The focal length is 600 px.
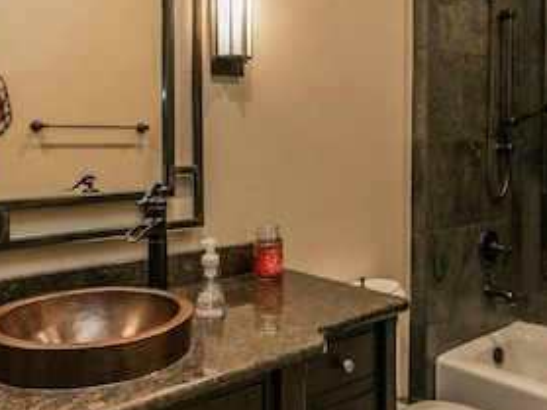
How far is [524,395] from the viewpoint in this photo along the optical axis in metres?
2.37

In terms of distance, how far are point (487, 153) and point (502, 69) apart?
43 centimetres

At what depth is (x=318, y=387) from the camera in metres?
1.49

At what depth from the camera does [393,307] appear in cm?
163

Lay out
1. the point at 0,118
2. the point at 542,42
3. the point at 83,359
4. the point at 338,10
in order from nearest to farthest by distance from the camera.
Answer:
1. the point at 83,359
2. the point at 0,118
3. the point at 338,10
4. the point at 542,42

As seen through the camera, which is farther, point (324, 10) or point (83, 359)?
point (324, 10)

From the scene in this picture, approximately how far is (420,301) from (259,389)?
144cm

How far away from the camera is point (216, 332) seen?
1.40 meters

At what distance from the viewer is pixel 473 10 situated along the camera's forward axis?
105 inches

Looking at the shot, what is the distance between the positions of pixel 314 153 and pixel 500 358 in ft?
4.64

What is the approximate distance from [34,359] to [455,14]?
7.27 feet

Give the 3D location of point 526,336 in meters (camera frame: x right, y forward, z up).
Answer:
(1.25, 2.96, -0.64)

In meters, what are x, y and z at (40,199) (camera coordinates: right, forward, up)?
(-0.58, 1.51, 0.02)

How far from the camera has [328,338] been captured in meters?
1.49

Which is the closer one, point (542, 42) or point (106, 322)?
point (106, 322)

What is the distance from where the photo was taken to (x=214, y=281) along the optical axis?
5.06 ft

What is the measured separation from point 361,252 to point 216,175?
30.9 inches

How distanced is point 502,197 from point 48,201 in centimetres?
219

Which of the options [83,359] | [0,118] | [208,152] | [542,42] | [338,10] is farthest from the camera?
[542,42]

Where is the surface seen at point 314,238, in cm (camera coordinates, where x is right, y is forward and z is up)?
(15, 220, -12)

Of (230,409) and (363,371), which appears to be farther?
(363,371)

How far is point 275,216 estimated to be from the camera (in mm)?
2062

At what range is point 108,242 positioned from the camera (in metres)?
1.66
